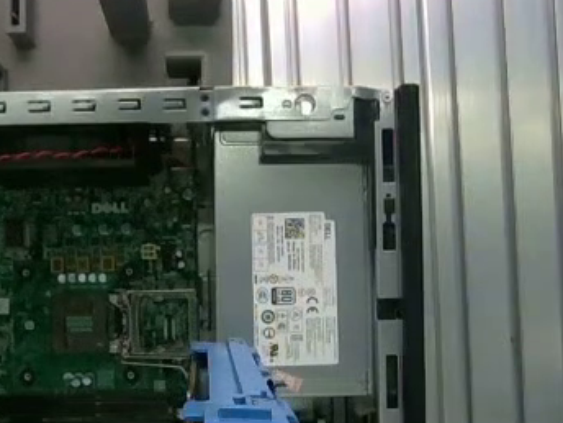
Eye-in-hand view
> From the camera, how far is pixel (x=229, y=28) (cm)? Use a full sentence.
In camera coordinates, pixel (x=229, y=28) has a depth of 50cm.
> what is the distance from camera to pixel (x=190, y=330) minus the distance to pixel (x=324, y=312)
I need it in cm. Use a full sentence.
The distance from the camera to pixel (x=190, y=330) exceeds that to pixel (x=324, y=312) by 12cm.
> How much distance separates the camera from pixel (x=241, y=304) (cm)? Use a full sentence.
The distance from the camera to pixel (x=241, y=304) is 33cm.
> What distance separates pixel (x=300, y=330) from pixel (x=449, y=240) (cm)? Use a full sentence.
The segment joining pixel (x=300, y=330) and pixel (x=449, y=240) has a length of 22cm.
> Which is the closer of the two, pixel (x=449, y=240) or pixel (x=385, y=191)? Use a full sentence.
Weighing pixel (x=449, y=240) against pixel (x=385, y=191) for camera distance, the nearer is pixel (x=385, y=191).
